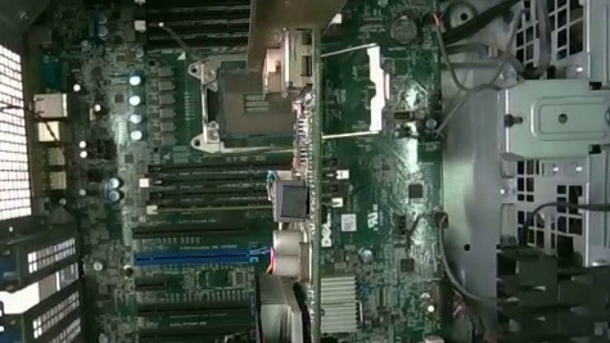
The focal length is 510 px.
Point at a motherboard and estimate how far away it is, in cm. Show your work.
Location: (170, 150)
Edges: (51, 196), (440, 173)
Size in the image = sqrt((440 - 51)^2 + (196 - 173)^2) = 390 px
Physical size: about 30.1 cm
Distance = focal length * physical size / size in the image = 510 * 30.1 / 390 = 39.4 cm
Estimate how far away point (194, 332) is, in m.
0.400
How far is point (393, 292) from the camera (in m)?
0.400
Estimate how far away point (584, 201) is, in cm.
32.2
